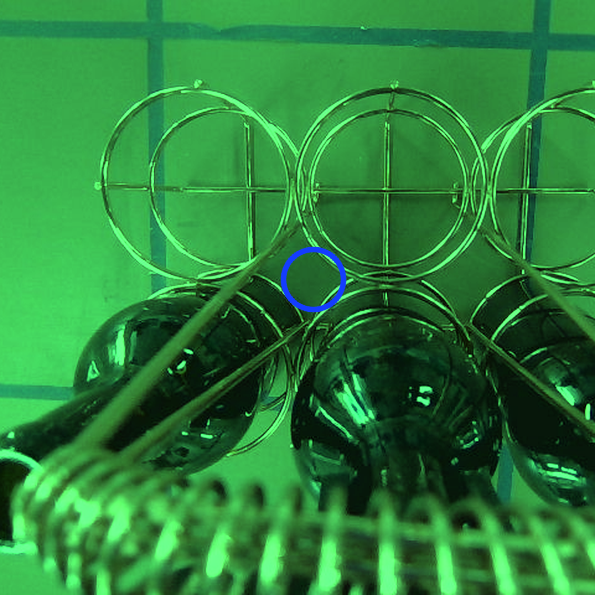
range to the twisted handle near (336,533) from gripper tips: 54 millimetres
